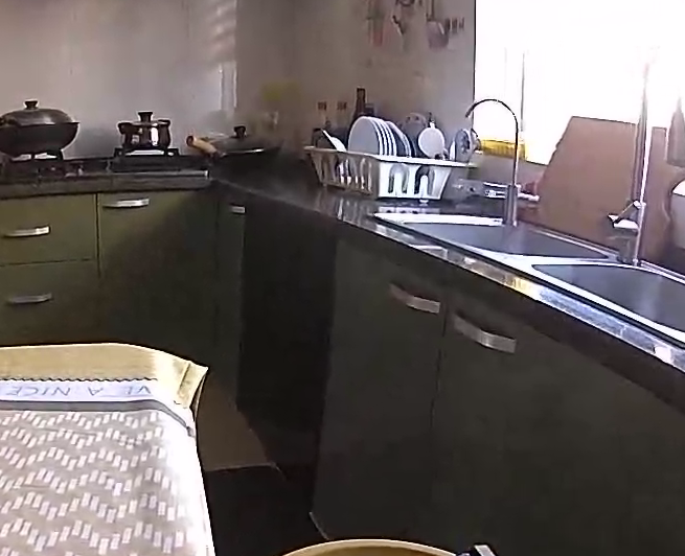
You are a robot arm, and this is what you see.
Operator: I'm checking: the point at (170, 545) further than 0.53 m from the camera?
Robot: No
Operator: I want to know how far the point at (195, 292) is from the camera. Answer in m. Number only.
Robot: 2.15
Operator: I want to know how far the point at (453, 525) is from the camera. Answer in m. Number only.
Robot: 0.95
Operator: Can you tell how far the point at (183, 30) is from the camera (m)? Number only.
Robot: 2.42
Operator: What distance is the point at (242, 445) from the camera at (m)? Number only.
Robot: 1.90
